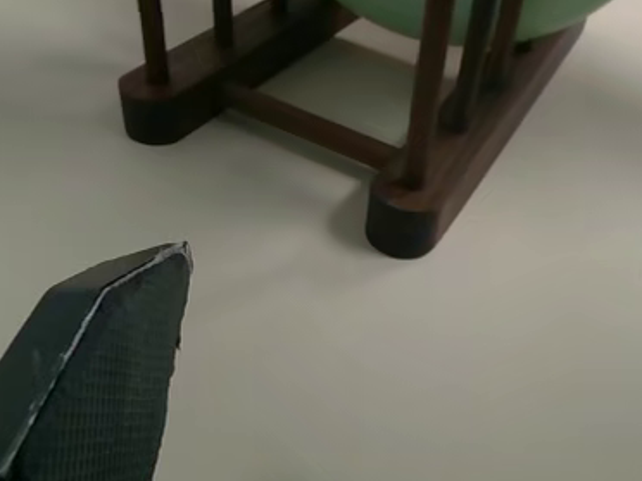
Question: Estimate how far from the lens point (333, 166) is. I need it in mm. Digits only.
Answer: 243

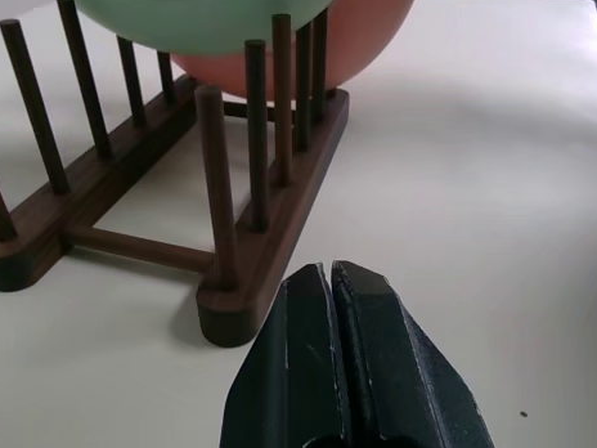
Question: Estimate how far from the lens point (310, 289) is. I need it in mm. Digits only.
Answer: 82

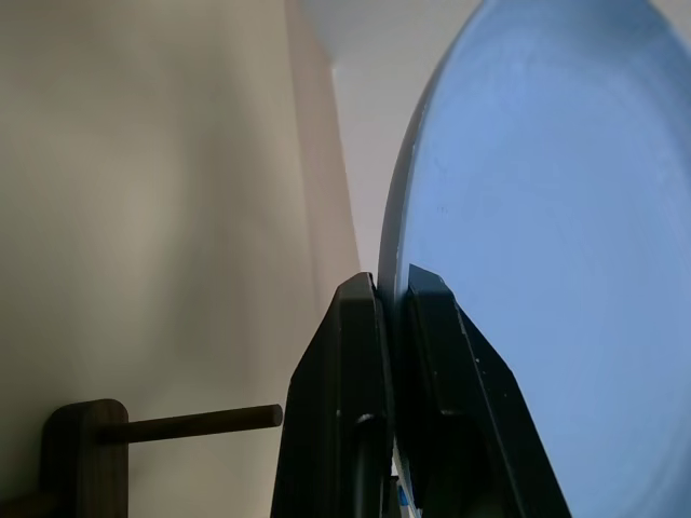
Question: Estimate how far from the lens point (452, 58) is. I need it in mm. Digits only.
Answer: 105

